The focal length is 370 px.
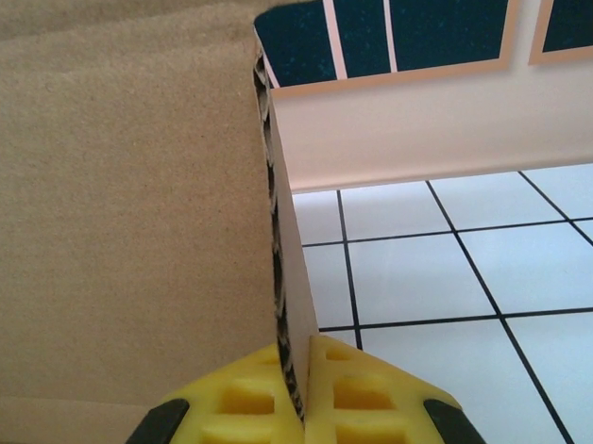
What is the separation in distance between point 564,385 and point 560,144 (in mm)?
323

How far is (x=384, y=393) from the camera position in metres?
0.07

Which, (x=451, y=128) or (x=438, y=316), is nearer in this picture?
(x=438, y=316)

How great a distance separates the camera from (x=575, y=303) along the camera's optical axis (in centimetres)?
25.9

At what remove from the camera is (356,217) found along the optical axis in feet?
1.25

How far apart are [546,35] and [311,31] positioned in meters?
0.24

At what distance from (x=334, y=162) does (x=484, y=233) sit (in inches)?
7.50

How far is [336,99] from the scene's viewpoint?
0.41 meters

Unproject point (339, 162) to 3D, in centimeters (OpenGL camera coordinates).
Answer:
(5.2, 7.2, -45.3)

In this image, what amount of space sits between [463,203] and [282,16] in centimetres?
26.0

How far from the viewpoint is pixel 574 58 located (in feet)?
1.26

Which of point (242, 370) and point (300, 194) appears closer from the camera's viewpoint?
point (242, 370)

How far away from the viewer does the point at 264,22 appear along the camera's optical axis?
373mm

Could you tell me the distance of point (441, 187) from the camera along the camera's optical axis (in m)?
0.41

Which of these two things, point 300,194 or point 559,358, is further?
point 300,194

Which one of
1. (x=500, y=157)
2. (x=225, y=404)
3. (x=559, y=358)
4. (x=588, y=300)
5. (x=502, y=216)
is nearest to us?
(x=225, y=404)

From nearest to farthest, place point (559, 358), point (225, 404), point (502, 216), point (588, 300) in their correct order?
point (225, 404) → point (559, 358) → point (588, 300) → point (502, 216)

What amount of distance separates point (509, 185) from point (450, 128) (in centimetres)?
9.1

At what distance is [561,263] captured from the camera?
0.29 meters

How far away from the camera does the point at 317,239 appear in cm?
35.8

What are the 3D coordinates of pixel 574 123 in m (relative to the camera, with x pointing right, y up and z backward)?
(0.315, 0.112, -0.420)

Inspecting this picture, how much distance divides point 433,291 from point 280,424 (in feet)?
0.83

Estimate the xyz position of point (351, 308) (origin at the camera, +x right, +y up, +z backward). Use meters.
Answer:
(0.042, -0.066, -0.283)
